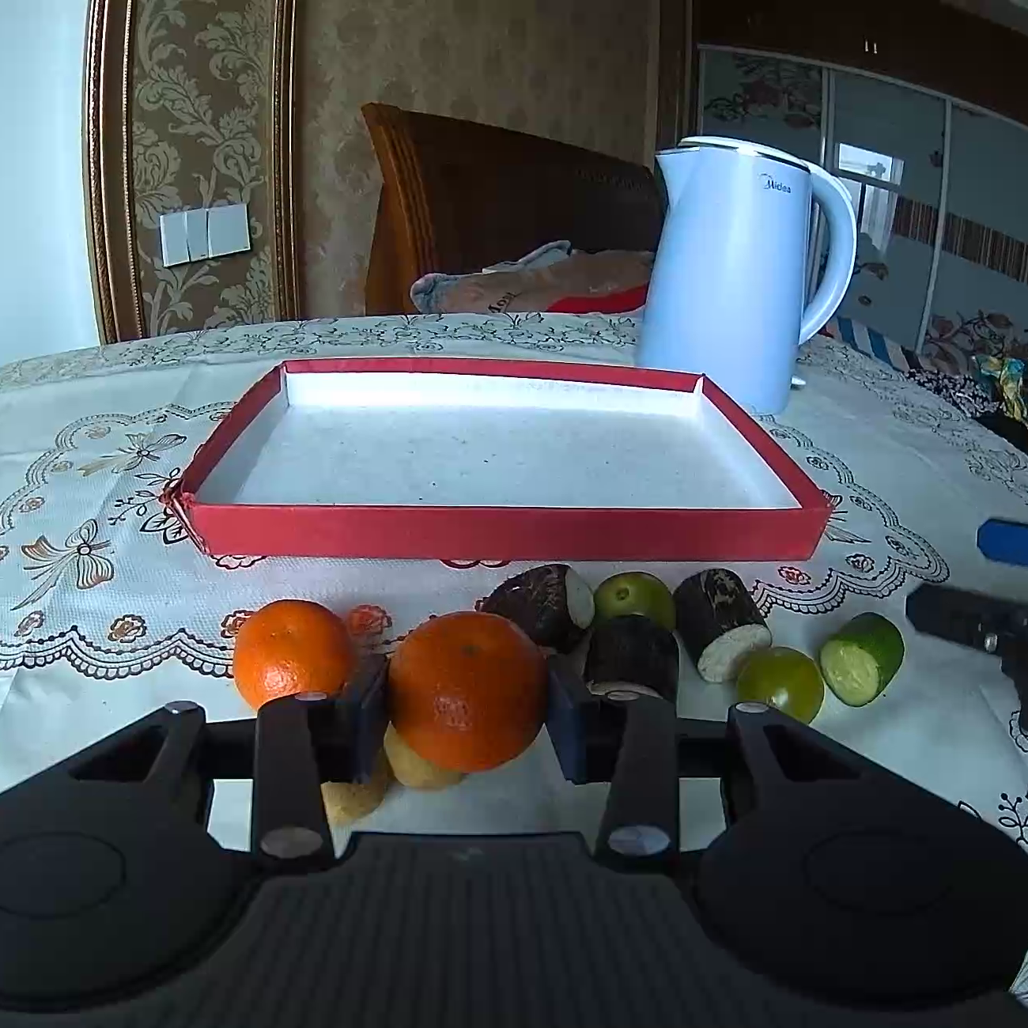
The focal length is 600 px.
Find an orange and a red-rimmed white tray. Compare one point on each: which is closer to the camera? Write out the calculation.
Orange: at (465, 676), depth ≈ 13.1 cm
Red-rimmed white tray: at (452, 459), depth ≈ 35.7 cm
Depths: 13.1 < 35.7
Closer to the camera: orange
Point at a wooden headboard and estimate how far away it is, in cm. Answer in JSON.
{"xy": [470, 198], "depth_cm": 131.3}
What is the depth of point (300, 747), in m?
0.083
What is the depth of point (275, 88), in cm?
83.4
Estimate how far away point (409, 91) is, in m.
1.145
